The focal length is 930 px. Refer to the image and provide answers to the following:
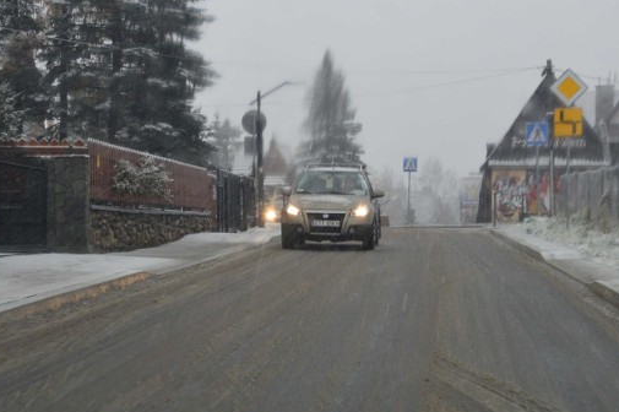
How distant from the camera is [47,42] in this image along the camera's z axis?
117 ft

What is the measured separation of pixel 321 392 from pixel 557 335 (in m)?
3.02

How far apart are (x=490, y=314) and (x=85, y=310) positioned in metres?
3.97

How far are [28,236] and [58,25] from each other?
21.3 m

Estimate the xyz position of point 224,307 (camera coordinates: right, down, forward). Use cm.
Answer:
(-85, 102, 944)

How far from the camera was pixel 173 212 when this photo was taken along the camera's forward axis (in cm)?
2195

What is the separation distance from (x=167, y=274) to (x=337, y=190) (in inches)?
289

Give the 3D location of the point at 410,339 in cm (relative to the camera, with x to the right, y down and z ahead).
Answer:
(80, 105, 738)

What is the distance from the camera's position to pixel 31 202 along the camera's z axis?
52.7ft

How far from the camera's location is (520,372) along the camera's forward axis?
6.08 metres

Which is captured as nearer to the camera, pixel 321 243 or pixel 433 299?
pixel 433 299

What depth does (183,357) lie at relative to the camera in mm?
6587

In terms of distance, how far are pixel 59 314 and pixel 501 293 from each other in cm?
495

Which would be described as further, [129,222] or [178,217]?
[178,217]

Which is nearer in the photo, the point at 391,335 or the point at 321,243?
the point at 391,335

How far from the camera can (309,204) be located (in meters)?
19.3

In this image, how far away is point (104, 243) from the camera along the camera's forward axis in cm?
1728

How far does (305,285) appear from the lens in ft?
37.9

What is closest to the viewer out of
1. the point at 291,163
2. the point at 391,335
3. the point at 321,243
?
the point at 391,335

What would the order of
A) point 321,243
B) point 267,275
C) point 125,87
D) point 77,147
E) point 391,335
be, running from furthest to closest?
point 125,87 > point 321,243 > point 77,147 > point 267,275 > point 391,335

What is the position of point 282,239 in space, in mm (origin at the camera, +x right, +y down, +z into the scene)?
(-559, 702, 19495)

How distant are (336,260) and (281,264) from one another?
3.90ft

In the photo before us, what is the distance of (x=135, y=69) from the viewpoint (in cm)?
3323
